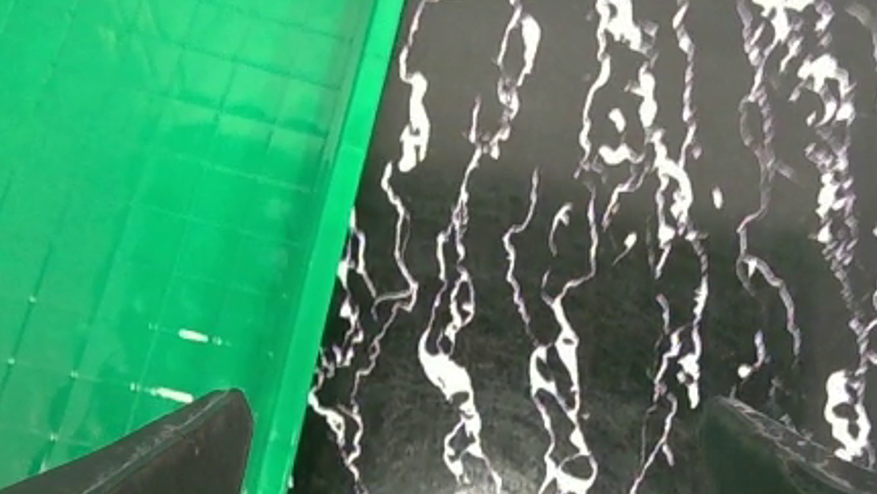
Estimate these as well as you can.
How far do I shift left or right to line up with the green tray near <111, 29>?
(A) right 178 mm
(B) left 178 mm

B

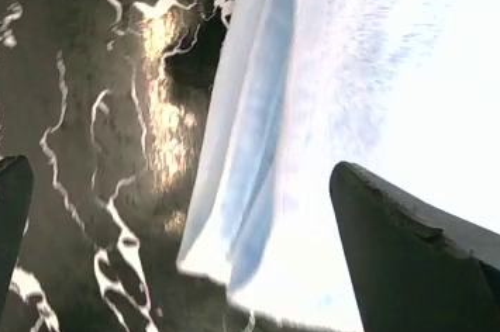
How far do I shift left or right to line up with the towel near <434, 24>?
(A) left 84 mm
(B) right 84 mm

B

